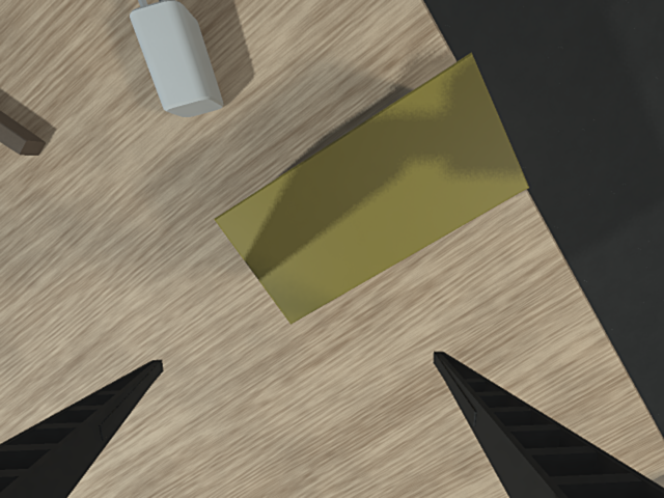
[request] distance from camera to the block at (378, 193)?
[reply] Approximately 5.2 inches
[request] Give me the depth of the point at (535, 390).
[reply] Approximately 9.5 inches
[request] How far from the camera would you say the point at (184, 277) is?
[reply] Approximately 8.3 inches
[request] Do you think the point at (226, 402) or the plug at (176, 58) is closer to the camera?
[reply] The plug at (176, 58)
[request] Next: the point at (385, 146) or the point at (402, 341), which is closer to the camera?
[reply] The point at (385, 146)
